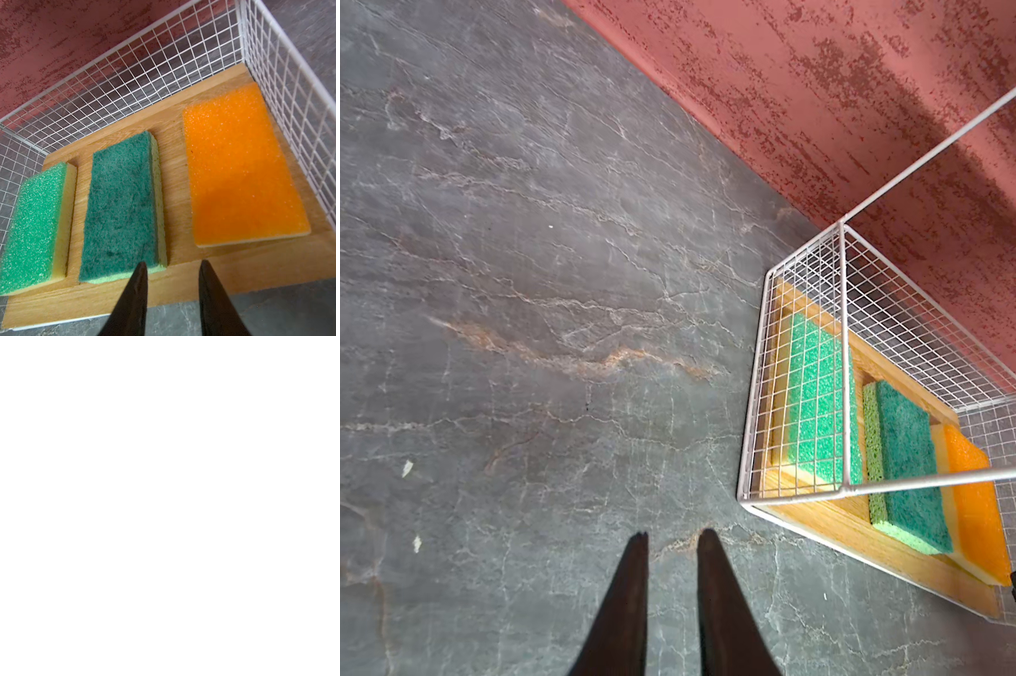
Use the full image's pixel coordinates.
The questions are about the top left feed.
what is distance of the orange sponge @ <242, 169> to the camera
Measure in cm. 13.7 cm
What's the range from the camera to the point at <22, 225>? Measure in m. 0.216 m
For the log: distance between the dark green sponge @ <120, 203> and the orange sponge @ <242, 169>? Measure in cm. 10.2 cm
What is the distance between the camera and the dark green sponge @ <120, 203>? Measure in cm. 16.9 cm
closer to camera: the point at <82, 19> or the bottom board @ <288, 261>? The bottom board @ <288, 261>
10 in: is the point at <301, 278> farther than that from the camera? No
